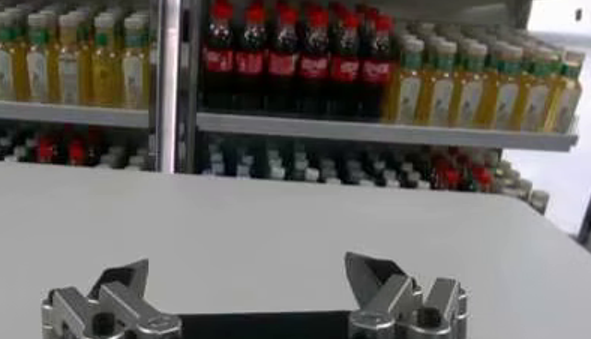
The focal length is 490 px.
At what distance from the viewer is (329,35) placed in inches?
44.62

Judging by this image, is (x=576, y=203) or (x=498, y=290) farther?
(x=576, y=203)

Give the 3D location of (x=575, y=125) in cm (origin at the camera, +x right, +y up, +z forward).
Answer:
(65.5, 10.6, 123.7)

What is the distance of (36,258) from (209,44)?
75.4 centimetres

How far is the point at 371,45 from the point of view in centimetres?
111.9

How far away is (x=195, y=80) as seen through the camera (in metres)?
1.050

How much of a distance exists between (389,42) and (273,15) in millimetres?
293

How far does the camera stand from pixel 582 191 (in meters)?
1.860

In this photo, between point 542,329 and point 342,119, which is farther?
point 342,119

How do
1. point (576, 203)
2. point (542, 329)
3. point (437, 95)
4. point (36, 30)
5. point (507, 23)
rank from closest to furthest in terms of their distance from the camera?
point (542, 329), point (36, 30), point (437, 95), point (507, 23), point (576, 203)

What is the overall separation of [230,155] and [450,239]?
86.5 centimetres

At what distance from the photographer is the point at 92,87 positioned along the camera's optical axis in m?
1.088

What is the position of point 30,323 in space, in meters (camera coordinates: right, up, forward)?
(-0.188, -0.110, 0.331)

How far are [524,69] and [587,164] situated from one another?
0.835 metres

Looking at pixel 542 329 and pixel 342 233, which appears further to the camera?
pixel 342 233

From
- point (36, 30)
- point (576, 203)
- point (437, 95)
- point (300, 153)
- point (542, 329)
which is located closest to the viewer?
point (542, 329)

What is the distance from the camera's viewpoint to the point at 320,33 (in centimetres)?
110.5

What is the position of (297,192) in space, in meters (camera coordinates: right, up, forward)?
(0.001, -0.028, 0.600)

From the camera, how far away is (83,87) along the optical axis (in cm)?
107.4

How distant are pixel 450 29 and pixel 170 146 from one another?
83.5cm

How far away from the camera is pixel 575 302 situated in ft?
1.486

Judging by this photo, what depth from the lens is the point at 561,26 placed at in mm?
1520

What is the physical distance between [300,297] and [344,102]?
80.4cm
